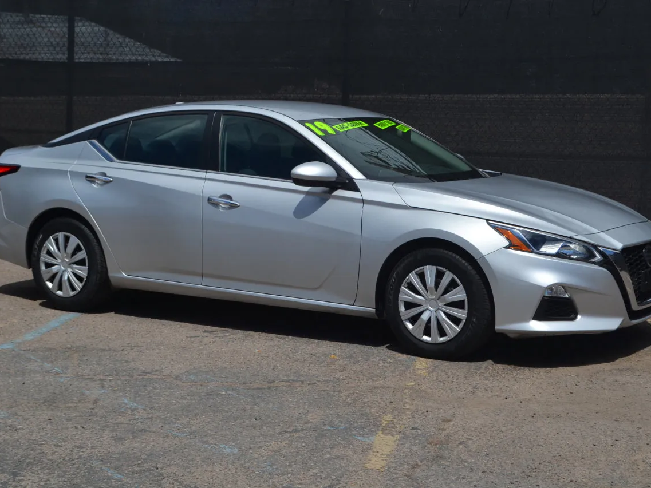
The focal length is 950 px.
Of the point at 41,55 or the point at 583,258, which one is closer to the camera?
the point at 583,258

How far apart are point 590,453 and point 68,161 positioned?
15.0ft

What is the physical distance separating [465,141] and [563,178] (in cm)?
94

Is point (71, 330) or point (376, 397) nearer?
point (376, 397)

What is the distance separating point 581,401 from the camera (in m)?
5.16

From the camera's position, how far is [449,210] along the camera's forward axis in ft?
19.2

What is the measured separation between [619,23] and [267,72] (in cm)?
337

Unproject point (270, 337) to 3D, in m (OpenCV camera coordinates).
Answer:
(-0.38, 0.65, 6.59)

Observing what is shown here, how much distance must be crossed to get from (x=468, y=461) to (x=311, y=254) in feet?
7.40

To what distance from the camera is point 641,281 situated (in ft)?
19.6

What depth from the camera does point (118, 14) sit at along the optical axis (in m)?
10.0

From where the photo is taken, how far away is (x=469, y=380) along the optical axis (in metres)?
5.55

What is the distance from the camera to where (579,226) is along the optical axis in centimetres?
583

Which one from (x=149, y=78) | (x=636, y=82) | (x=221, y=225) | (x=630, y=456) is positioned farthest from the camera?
(x=149, y=78)

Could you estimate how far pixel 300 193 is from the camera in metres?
6.27

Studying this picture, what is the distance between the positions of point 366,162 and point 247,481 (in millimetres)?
2886

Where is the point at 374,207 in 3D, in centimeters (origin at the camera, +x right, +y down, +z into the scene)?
(31, -23, 604)

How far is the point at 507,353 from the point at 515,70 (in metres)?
3.12

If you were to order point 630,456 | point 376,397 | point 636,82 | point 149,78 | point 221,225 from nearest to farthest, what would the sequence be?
point 630,456
point 376,397
point 221,225
point 636,82
point 149,78

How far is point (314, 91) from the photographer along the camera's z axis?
9.19 m

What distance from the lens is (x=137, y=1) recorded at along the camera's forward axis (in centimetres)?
991

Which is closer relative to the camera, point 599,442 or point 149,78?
point 599,442

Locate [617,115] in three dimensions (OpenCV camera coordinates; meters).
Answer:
(2.46, -1.08, 7.99)
